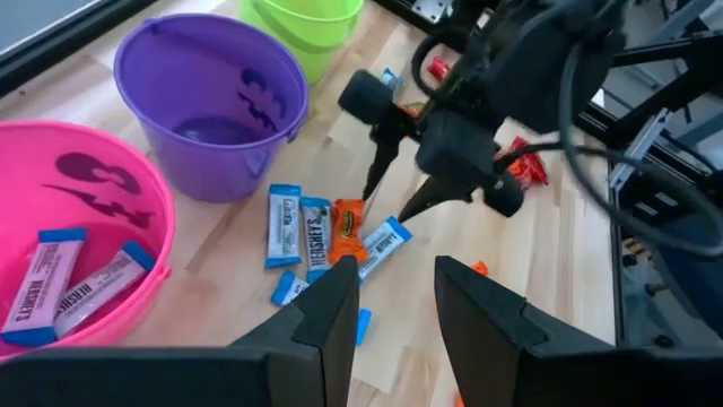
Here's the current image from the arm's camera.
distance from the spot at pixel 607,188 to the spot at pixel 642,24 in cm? 396.5 cm
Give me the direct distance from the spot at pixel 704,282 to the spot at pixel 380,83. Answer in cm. 139.5 cm
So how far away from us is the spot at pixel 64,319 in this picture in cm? 26.4 cm
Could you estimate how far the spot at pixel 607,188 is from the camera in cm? 62.4 cm
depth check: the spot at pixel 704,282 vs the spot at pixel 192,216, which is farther the spot at pixel 704,282
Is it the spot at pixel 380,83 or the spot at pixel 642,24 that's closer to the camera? the spot at pixel 380,83
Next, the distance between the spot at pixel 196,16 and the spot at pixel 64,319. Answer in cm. 26.3 cm
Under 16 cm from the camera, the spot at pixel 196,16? no
